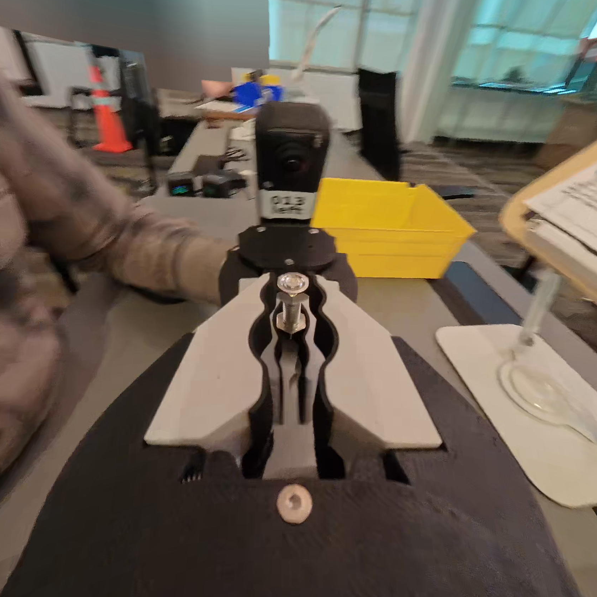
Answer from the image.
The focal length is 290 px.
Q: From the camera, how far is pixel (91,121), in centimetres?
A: Roughly 374.7 centimetres from the viewpoint.
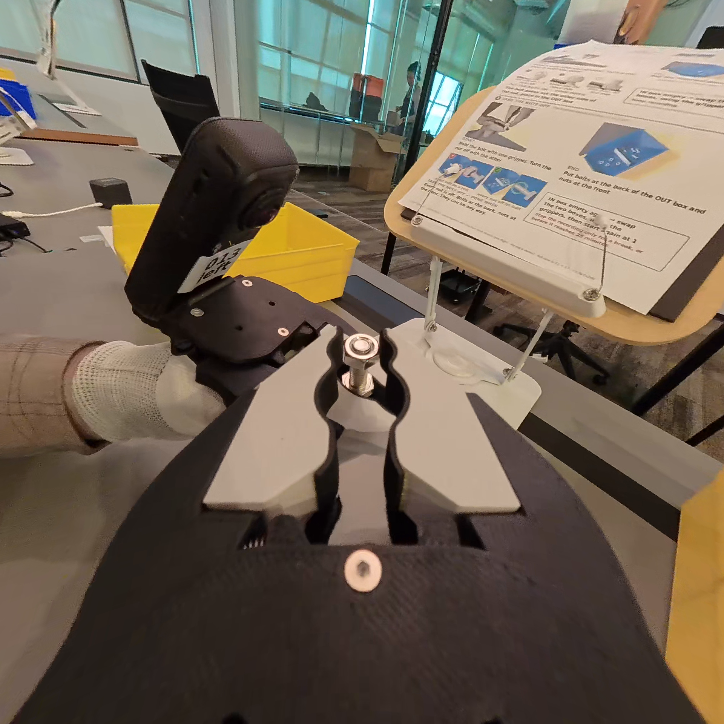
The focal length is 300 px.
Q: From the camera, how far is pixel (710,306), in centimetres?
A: Roughly 24.0 centimetres from the viewpoint.
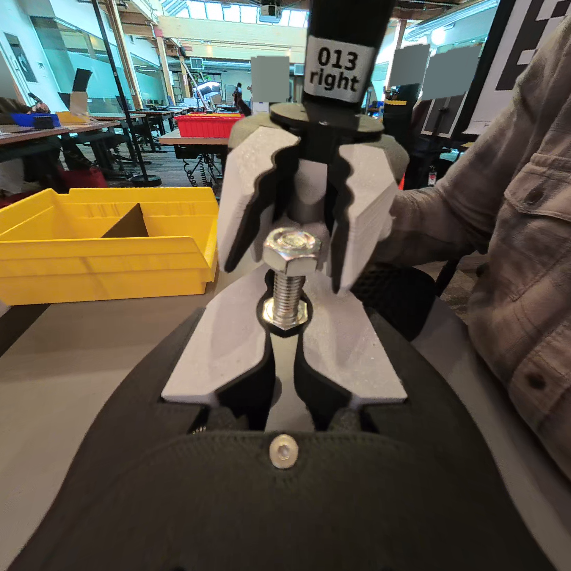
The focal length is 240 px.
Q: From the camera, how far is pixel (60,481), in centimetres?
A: Roughly 18.3 centimetres from the viewpoint.
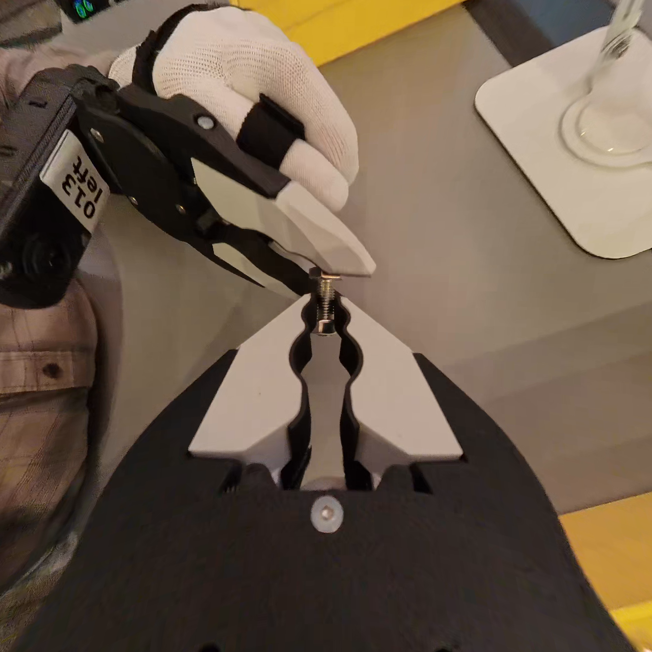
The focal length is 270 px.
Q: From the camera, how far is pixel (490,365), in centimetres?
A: Roughly 23.2 centimetres from the viewpoint.
